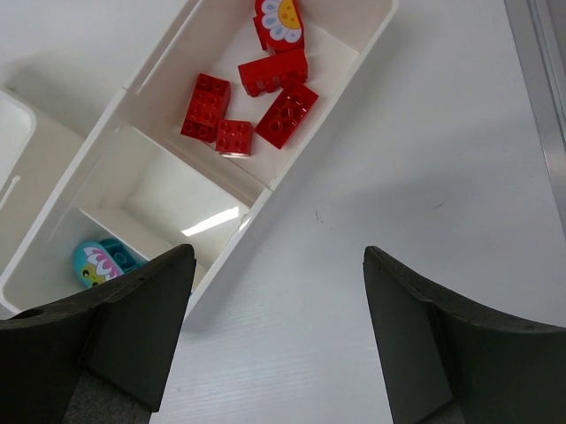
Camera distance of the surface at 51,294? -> 309 mm from the camera.
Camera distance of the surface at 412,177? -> 348 mm from the camera.
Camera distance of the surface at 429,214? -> 347 mm from the camera.
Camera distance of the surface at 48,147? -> 298 mm from the camera.
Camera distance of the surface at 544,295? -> 342 mm from the camera.
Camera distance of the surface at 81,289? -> 336 mm from the camera.
